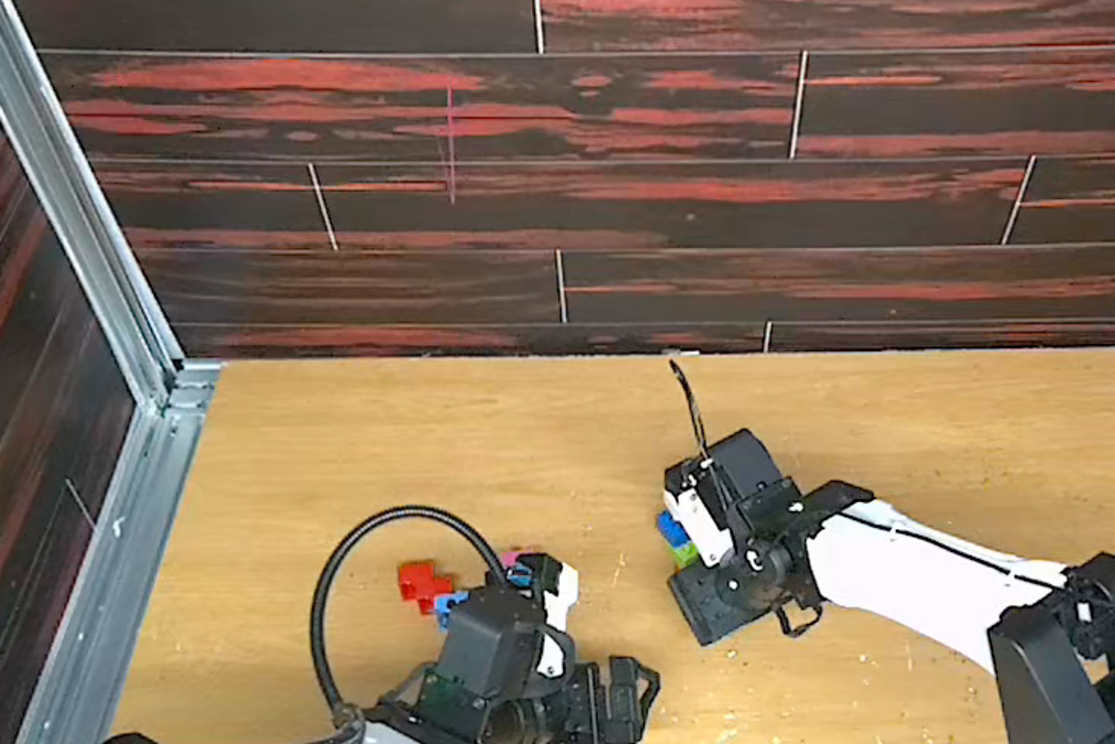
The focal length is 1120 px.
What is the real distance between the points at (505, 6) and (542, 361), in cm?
41.8
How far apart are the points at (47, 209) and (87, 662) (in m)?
0.42
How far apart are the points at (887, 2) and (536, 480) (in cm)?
54.8
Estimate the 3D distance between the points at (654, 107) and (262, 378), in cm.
53.7
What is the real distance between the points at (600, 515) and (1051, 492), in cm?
45.5
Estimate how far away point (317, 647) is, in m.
0.80
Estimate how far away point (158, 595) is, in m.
1.06
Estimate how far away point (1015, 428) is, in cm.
118.2
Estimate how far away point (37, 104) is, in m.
0.97
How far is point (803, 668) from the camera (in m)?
1.00
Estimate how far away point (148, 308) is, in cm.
118.5
